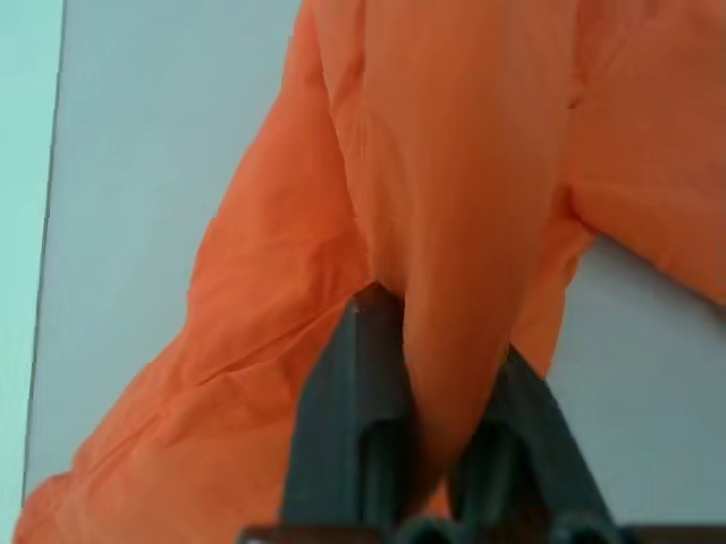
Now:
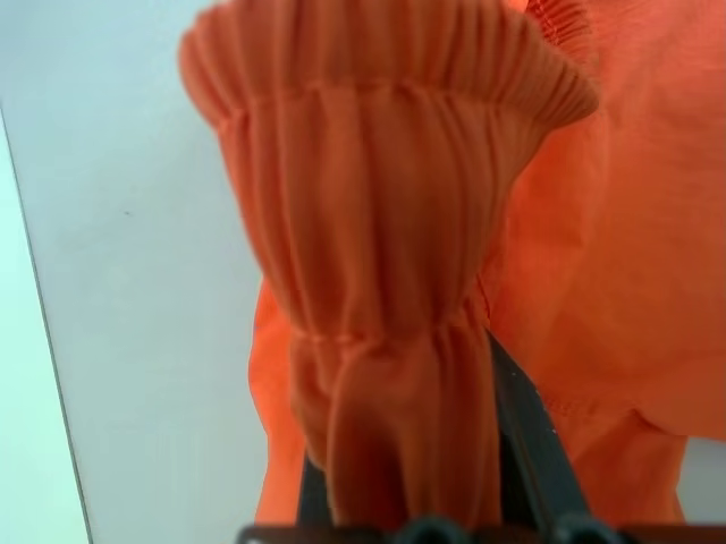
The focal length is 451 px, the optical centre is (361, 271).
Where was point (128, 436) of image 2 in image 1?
[118, 148]
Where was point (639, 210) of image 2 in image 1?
[653, 54]
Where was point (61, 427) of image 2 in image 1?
[53, 125]
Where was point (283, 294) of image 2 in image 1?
moved
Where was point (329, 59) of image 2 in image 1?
out of view
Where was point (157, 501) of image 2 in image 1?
[126, 206]
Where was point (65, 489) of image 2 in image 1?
[39, 176]
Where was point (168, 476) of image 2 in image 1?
[144, 189]
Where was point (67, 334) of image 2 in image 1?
[86, 49]
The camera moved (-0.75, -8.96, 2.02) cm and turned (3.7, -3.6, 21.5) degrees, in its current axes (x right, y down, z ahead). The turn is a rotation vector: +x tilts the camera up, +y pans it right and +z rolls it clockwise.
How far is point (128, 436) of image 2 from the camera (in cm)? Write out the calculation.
Same point in image 1: (118, 148)
Lens distortion: small
With the camera's turn undone = (118, 148) rotated by (-3.7, 3.6, -21.5) degrees = (133, 269)
Parallax in y = 269 − 436 = -167 px
Pixels from centre = 269 − 271 = -2 px
Depth = (focal length × move down − pixels from centre × move ahead) / parallax = (451 × (-8.96) − (-2) × 2.02) / (-167) = (-4040.96 − (-4.04)) / (-167) = -4036.92 / (-167) = 24.2 cm
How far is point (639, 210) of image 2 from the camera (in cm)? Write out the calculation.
Same point in image 1: (653, 54)
Lens distortion: small
With the camera's turn undone = (653, 54) rotated by (-3.7, 3.6, -21.5) degrees = (586, -15)
Parallax in y = -15 − 210 = -225 px
Pixels from centre = -15 − 271 = -286 px
Depth = (focal length × move down − pixels from centre × move ahead) / parallax = (451 × (-8.96) − (-286) × 2.02) / (-225) = (-4040.96 − (-577.72)) / (-225) = -3463.24 / (-225) = 15.4 cm
